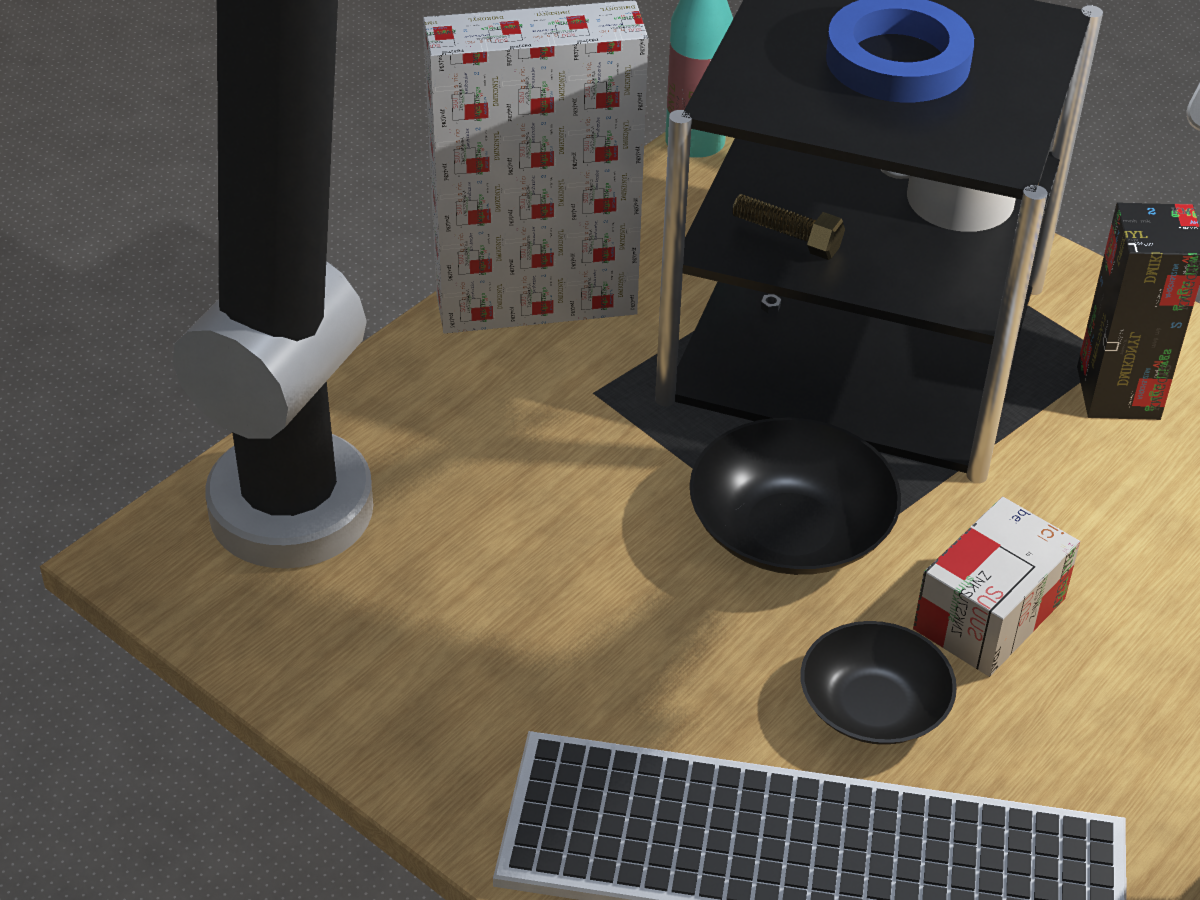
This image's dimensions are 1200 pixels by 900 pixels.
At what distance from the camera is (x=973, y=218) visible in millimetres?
1724

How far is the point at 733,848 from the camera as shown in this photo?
1.459 meters

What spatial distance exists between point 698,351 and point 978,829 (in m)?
0.540

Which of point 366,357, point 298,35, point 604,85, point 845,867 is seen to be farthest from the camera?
point 366,357

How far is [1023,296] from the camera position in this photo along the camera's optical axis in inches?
62.95

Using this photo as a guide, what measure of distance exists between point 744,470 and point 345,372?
36.7cm

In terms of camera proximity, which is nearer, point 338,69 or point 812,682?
point 812,682

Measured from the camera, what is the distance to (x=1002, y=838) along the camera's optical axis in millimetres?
1466

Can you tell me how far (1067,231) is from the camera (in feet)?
10.486

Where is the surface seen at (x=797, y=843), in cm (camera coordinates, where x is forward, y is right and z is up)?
(146.0, 13.9, -27.6)

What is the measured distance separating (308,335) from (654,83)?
2.017 meters

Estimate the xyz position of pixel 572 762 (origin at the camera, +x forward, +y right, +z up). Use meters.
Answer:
(1.507, -0.020, -0.226)

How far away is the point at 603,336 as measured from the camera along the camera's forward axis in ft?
6.115

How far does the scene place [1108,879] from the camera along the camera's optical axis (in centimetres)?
144.3

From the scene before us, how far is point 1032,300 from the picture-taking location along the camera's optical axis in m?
1.910

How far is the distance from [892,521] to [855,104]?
0.328m

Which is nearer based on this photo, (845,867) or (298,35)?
(298,35)
